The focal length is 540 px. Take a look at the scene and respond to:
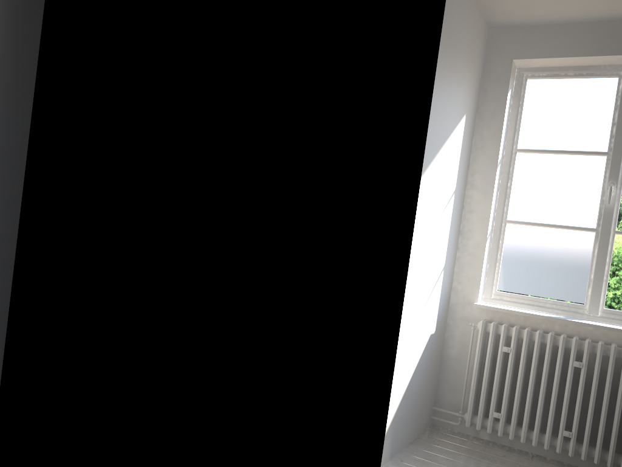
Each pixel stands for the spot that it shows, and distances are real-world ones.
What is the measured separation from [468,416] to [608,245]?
52.1 inches

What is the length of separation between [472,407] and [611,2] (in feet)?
7.88

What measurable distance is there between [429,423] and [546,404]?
717 millimetres

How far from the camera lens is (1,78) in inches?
33.1

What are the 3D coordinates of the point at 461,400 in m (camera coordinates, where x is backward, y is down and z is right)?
(-3.44, 0.93, 0.96)

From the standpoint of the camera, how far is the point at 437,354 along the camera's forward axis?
11.1ft

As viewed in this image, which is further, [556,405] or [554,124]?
[554,124]

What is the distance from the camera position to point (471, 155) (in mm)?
3462

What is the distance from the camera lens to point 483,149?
3427mm

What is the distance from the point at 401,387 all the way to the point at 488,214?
1274mm

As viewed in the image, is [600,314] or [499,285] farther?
[499,285]

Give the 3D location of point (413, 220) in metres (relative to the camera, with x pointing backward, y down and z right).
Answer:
(-2.04, -0.13, 0.39)

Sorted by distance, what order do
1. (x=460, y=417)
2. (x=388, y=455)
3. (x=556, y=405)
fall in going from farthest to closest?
(x=460, y=417)
(x=556, y=405)
(x=388, y=455)

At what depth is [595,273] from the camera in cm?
324

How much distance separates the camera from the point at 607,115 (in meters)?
3.27

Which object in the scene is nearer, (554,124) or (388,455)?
(388,455)

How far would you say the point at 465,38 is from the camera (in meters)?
3.01

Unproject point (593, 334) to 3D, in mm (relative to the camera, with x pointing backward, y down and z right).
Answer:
(-3094, 457, 1622)

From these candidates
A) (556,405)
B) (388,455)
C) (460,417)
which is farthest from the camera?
(460,417)

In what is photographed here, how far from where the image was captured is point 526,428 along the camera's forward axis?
3.11 metres

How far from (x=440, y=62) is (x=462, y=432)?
2237 mm

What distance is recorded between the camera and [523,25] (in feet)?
10.9

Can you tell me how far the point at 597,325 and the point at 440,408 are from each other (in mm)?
1090
